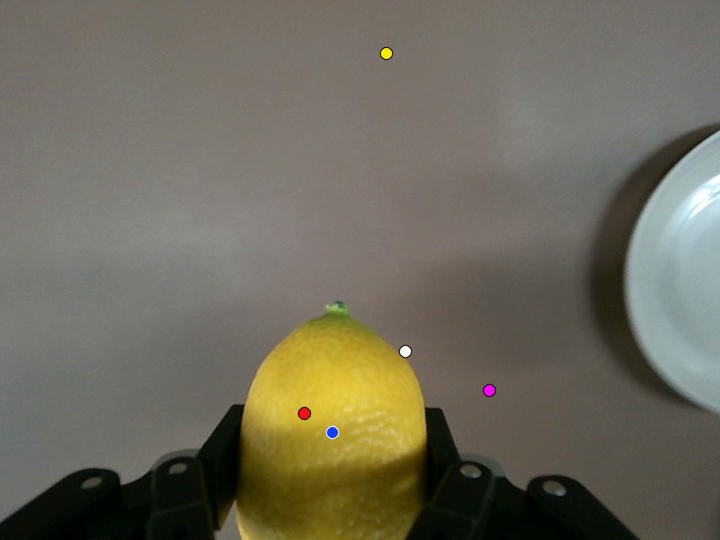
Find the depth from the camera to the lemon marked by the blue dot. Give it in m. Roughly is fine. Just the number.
0.12
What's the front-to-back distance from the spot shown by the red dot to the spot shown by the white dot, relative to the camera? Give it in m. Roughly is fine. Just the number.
0.19
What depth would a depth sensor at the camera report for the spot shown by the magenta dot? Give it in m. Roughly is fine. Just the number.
0.31
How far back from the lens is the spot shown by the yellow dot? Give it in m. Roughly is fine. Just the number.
0.29
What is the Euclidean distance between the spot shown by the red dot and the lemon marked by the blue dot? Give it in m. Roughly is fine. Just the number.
0.01
